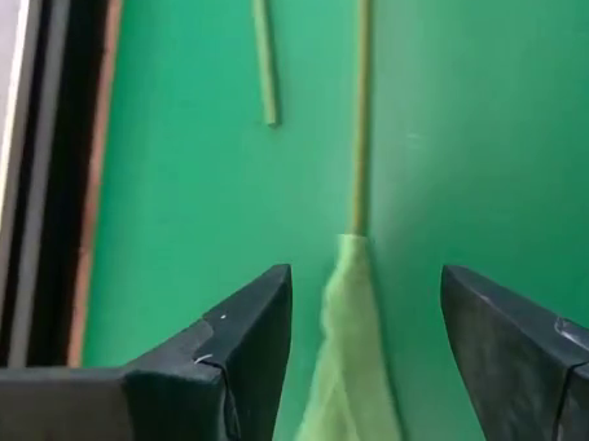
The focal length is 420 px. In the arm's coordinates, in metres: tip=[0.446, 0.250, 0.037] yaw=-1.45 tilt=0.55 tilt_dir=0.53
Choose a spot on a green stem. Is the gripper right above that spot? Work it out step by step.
Green stem: at (361, 129)
Spot straight below the gripper: (381, 283)
Error right in the image ≈ -0.005 m
Error up in the image ≈ 0.052 m
Image right, in the arm's axes = (cos(yaw), sin(yaw)) = (cos(-1.45), sin(-1.45)) = (0.121, -0.993)
Image up, in the arm's axes = (-sin(yaw), cos(yaw)) = (0.993, 0.121)
Move = error right × image right + error up × image up = -0.005 × (0.121, -0.993) + 0.052 × (0.993, 0.121) = (0.051, 0.011) m
Target = tip + move = (0.446, 0.250) + (0.051, 0.011) = (0.497, 0.261) m
Length of the move = √(0.051² + 0.011²) = 0.052 m
Lined up (within 0.02 m)? 0.052 ≥ 0.02, so no
